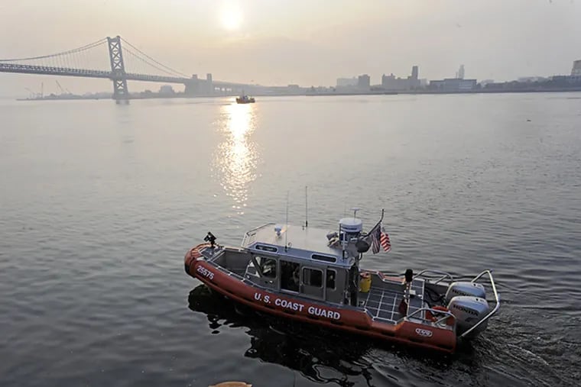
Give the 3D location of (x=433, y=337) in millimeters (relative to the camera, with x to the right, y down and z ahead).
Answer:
(3690, 3719, 10859)

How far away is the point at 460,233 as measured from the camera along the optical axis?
2033 cm

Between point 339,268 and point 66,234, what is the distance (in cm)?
1552

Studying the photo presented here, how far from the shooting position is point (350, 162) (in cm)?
3991

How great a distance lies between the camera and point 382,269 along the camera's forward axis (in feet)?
55.0

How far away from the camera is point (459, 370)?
10547mm

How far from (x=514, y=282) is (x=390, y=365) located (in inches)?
284

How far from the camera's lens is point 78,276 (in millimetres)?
16172

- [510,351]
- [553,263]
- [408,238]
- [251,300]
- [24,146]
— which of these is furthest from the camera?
[24,146]

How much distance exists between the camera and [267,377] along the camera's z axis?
34.9ft

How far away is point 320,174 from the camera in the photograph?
114 feet

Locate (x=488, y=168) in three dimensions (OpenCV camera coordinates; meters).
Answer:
(16.96, -2.16, 35.88)

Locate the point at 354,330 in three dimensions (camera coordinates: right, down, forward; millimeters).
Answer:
(1767, 3810, 11617)

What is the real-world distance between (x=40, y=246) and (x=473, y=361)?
60.4 ft

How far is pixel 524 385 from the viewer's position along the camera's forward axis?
9883 mm

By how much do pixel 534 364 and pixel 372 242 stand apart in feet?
16.2

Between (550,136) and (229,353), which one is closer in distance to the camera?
(229,353)

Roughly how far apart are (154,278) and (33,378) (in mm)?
5869

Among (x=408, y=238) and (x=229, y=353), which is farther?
(x=408, y=238)

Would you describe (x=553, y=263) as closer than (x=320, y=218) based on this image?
Yes

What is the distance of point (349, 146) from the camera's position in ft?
165

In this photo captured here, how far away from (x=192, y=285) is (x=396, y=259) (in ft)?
27.6

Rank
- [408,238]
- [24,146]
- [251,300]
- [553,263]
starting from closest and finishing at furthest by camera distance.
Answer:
[251,300] → [553,263] → [408,238] → [24,146]
